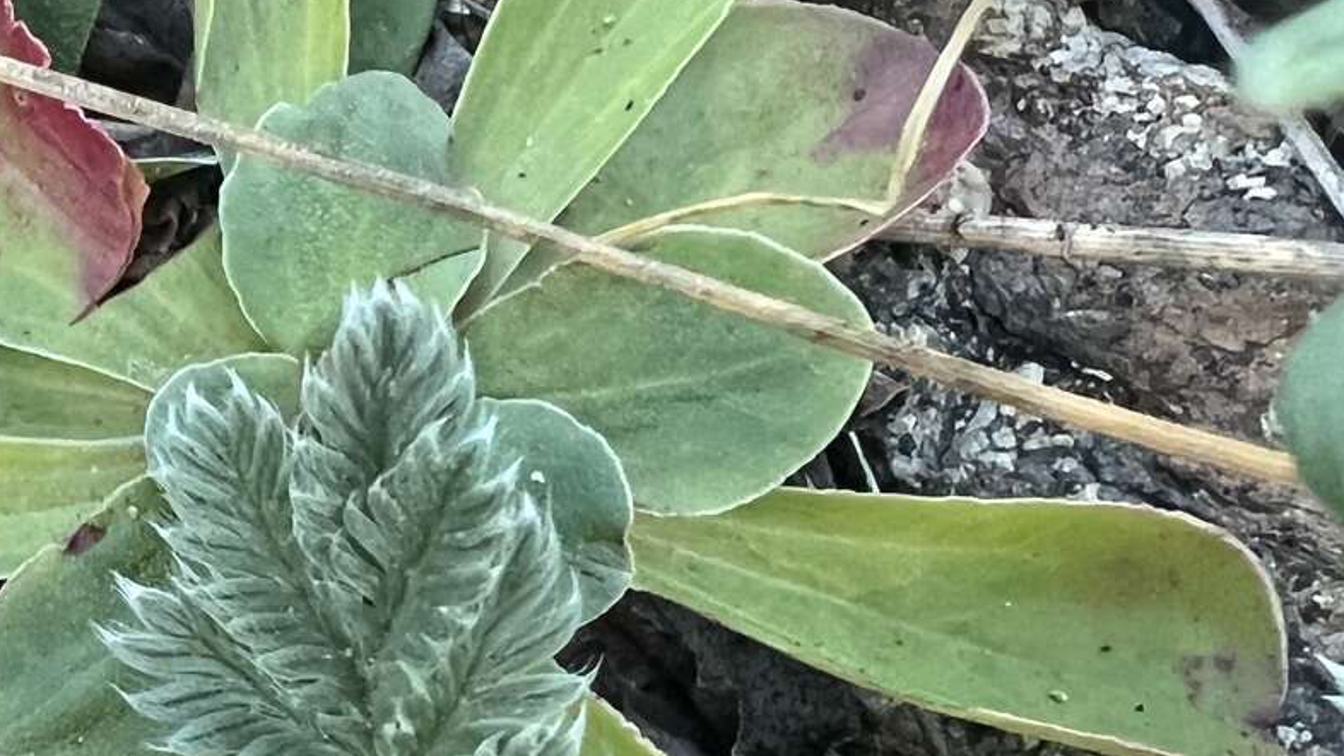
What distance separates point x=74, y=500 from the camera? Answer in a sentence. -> Along the camera's viewing axis, point x=74, y=500 is 162 millimeters out.
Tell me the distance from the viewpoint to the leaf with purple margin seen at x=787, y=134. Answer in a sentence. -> The leaf with purple margin seen at x=787, y=134 sits 165 millimeters from the camera.
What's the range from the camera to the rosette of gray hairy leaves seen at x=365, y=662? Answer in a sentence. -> The rosette of gray hairy leaves seen at x=365, y=662 lies at roughly 125 millimeters from the camera.
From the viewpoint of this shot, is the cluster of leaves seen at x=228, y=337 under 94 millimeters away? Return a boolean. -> False
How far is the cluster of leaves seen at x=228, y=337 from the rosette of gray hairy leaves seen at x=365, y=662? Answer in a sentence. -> The segment joining the cluster of leaves seen at x=228, y=337 and the rosette of gray hairy leaves seen at x=365, y=662 has a length of 47 millimeters.
